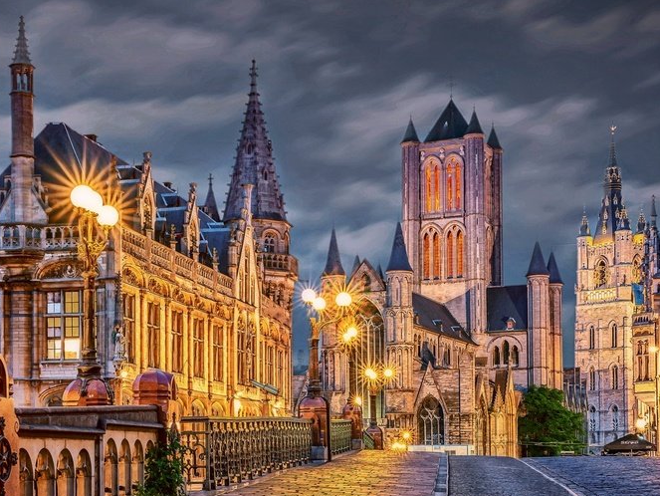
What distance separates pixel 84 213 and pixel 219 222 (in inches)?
1971

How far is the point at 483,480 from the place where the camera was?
76.5 ft

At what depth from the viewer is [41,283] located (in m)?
44.4

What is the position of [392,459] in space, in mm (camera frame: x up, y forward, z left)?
(-5211, 30798, -1540)

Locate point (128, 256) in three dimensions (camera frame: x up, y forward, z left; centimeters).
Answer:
(-31, 4550, 738)

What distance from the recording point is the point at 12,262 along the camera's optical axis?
44.3 meters

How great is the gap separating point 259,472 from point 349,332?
572 inches

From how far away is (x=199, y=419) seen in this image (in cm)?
1736

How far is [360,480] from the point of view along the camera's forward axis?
21.1 metres

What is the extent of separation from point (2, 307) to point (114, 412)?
3323 cm

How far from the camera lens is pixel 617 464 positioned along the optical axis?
27834mm

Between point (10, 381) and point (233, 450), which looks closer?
point (10, 381)

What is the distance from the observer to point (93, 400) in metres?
16.8

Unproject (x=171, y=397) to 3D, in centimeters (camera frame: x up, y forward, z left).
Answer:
(-182, 1506, 192)

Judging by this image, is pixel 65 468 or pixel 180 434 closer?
pixel 65 468

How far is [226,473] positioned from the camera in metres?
18.4

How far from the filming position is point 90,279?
17282 mm

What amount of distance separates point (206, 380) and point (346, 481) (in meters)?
36.3

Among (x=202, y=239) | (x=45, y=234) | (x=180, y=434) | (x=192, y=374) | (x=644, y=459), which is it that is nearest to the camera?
(x=180, y=434)

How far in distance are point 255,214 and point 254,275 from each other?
683 centimetres

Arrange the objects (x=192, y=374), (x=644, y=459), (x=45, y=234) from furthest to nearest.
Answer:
(x=192, y=374) → (x=45, y=234) → (x=644, y=459)

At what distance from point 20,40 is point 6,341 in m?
10.8

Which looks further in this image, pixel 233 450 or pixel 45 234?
pixel 45 234
